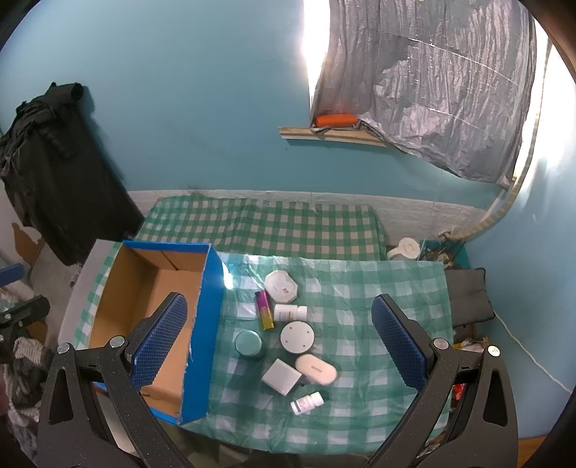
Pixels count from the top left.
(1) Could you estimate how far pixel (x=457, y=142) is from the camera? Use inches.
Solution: Looks like 21.6 inches.
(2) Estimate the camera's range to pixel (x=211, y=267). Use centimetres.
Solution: Maybe 36.9 centimetres.
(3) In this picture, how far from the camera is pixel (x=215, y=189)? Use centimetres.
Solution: I'd say 106.6 centimetres.
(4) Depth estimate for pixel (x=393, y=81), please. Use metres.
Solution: About 0.558 metres.
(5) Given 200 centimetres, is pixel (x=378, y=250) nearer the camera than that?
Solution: Yes
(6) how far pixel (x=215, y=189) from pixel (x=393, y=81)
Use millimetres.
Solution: Looks like 922 millimetres.
